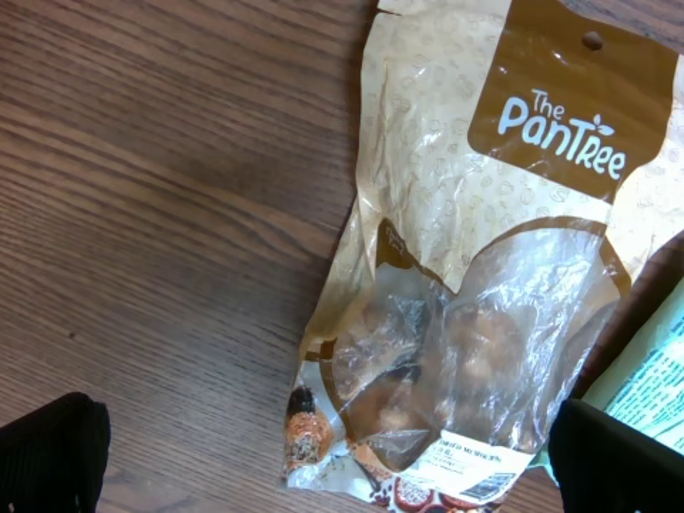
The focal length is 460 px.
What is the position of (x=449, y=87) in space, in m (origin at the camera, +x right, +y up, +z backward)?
(0.036, 0.057, -0.159)

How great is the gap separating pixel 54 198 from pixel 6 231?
0.031 m

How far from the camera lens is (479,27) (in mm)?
161

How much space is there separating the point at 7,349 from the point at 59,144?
10.9 cm

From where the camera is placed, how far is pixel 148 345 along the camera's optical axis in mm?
223

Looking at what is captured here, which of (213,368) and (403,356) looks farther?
(213,368)

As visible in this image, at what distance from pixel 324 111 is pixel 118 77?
9.0 centimetres

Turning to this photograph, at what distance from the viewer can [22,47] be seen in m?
0.192

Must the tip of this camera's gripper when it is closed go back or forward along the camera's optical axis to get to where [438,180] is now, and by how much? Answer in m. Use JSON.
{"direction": "forward", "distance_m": 0.068}

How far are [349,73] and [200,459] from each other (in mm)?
203

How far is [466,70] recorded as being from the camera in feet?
0.522

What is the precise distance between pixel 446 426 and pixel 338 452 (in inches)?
1.87

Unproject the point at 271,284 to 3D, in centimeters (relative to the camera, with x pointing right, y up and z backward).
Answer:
(-3.3, -1.3, -21.5)

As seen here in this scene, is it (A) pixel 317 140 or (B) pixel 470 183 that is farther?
(A) pixel 317 140

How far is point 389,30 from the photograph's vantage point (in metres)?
0.163

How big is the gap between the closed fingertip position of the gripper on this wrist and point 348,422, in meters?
0.107

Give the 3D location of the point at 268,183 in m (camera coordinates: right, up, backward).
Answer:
(-0.033, 0.032, -0.204)

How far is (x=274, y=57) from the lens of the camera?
0.628ft

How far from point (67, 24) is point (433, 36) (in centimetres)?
15.2

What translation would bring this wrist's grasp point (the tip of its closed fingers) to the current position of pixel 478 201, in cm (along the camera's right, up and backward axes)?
(5.3, 5.3, -7.1)

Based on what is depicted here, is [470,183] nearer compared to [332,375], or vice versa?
[470,183]

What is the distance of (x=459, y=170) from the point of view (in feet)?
0.531

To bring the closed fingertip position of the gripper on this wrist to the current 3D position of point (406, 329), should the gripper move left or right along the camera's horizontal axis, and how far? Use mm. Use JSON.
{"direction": "right", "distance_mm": 32}

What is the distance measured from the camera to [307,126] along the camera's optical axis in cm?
19.8

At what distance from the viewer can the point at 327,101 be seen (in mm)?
195
